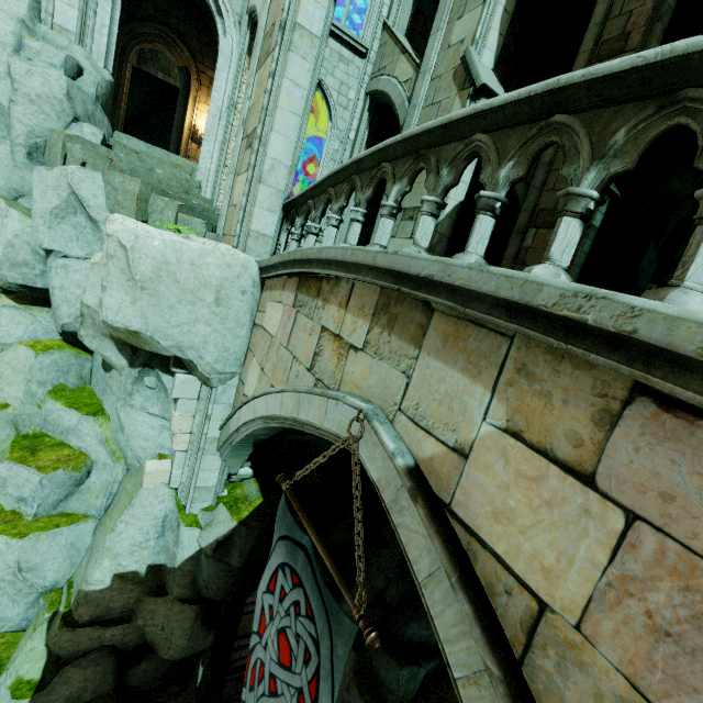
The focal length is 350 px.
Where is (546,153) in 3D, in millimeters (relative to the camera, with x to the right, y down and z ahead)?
(6916, -7033, 12469)

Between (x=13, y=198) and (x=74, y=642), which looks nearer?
(x=74, y=642)

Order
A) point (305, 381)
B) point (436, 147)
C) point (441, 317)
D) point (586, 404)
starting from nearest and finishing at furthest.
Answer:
1. point (586, 404)
2. point (441, 317)
3. point (436, 147)
4. point (305, 381)

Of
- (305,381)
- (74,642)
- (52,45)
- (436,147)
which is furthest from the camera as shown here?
(52,45)

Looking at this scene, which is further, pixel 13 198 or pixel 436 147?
pixel 13 198

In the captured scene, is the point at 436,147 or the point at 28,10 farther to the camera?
the point at 28,10

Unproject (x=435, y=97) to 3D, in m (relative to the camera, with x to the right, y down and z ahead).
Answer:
(2.15, -6.52, 9.01)

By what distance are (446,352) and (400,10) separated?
14515mm

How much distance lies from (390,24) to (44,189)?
11430 millimetres

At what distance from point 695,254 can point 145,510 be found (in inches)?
359

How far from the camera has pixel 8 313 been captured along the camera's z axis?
851cm

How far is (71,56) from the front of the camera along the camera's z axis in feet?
26.8

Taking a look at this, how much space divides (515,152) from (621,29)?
14095 millimetres

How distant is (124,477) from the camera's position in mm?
8336

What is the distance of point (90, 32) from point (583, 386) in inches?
511

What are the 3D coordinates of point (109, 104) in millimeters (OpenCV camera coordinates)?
(-6476, -6594, 9398)

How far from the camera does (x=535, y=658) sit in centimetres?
178

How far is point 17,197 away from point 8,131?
1369mm

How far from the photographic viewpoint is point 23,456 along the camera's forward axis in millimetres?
7594

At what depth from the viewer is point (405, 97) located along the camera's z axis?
402 inches

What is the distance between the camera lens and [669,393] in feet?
4.57

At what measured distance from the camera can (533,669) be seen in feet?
5.85

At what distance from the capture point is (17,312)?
859 centimetres
